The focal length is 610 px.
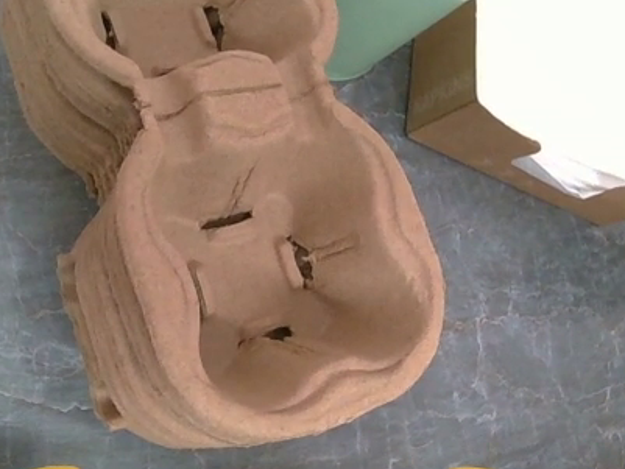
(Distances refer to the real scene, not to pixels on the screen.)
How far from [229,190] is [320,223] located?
3.7cm

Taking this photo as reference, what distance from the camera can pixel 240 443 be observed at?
0.18m

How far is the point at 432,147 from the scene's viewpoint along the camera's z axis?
41.1 centimetres

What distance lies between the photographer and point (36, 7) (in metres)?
0.19

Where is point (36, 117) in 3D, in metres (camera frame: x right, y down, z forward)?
(-0.103, -0.044, 0.223)

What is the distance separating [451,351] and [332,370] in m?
0.22

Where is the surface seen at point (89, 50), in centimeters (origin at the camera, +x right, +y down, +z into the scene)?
(-6.6, -5.5, 18.0)

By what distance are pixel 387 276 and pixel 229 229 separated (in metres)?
0.06

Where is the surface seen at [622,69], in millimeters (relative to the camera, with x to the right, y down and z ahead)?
(225, -120, 475)

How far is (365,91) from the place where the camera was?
394 millimetres

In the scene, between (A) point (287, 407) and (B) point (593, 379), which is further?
(B) point (593, 379)

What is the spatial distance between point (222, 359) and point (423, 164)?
23.9 centimetres

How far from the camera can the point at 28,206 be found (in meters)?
0.27

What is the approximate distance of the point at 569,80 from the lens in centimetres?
43.8

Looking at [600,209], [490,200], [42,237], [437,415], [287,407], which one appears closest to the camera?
[287,407]

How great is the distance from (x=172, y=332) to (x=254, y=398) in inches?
1.38

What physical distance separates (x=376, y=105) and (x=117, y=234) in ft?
0.85

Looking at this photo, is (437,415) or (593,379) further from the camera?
(593,379)

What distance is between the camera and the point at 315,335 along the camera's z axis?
0.746 feet

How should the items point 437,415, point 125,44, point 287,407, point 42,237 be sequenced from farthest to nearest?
point 437,415 > point 42,237 > point 125,44 > point 287,407

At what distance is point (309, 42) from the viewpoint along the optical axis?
0.22m

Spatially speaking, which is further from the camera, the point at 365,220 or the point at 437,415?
the point at 437,415

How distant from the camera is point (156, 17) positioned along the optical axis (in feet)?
0.83
